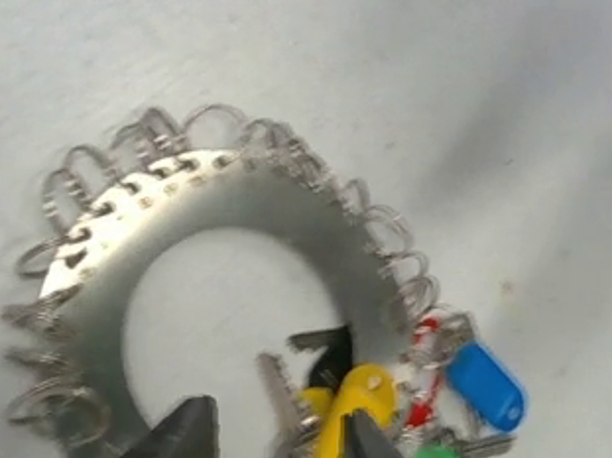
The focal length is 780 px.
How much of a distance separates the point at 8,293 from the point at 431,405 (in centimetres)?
16.8

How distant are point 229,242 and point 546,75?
0.212 meters

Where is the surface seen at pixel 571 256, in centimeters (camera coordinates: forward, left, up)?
(38.2, -13.1, -1.4)

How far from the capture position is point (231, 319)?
0.889 feet

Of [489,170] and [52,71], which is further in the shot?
[489,170]

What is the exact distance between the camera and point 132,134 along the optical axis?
0.270 metres

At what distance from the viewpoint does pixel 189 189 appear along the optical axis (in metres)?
0.275

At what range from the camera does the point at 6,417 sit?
0.222 meters

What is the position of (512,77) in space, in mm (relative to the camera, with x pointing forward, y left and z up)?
(390, -101, 73)

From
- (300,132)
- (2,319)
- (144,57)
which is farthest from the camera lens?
(300,132)

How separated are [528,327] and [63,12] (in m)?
0.233

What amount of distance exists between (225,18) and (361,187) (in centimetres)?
8.3

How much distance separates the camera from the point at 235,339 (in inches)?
10.63

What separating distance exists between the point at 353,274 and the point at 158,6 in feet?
0.399

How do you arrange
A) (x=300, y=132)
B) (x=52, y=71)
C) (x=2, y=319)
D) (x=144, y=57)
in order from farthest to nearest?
(x=300, y=132) > (x=144, y=57) > (x=52, y=71) > (x=2, y=319)

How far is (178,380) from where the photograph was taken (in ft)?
0.834

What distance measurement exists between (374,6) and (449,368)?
0.523 feet

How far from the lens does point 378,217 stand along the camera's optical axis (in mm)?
320

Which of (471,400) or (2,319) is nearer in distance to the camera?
(2,319)

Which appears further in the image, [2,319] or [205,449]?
[2,319]

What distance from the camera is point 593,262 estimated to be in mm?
391

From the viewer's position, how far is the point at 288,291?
28.7 cm

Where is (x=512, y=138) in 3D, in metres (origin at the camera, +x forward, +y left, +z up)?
(0.379, -0.099, 0.042)
